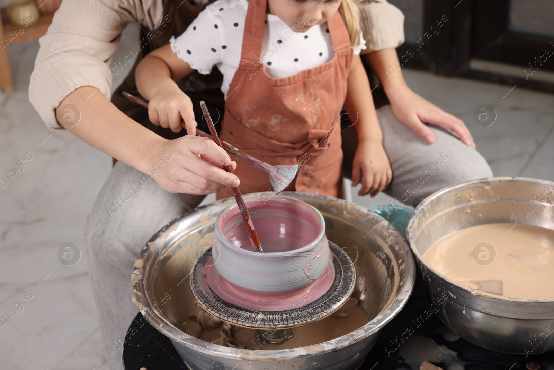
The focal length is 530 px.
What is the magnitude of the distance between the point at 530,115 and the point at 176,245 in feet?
6.49

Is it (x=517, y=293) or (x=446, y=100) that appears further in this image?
(x=446, y=100)

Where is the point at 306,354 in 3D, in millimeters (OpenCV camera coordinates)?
(37, 215, 673)

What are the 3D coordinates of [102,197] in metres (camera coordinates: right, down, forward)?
(-0.37, 0.03, 1.11)

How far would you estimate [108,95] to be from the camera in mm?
1018

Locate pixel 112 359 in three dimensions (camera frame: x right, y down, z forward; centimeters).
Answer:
(-39, 42, 127)

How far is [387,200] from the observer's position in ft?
6.59

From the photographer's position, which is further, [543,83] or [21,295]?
[543,83]

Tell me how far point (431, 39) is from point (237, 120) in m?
1.87

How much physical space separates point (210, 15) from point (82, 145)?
1.58 m

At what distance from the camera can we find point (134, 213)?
1.08 metres

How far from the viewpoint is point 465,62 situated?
2.64 meters

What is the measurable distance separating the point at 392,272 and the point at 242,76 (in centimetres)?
47

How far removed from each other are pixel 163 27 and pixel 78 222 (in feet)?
3.43

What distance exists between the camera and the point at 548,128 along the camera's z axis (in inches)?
88.7

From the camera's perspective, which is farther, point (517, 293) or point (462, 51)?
point (462, 51)

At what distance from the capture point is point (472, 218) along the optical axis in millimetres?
988

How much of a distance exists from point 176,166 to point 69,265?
1.10 meters

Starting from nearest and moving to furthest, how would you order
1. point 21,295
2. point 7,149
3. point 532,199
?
point 532,199
point 21,295
point 7,149

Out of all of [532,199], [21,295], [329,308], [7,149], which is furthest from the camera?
[7,149]

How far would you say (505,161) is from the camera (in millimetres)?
2082

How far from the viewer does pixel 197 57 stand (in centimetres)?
105

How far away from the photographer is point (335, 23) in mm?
1079
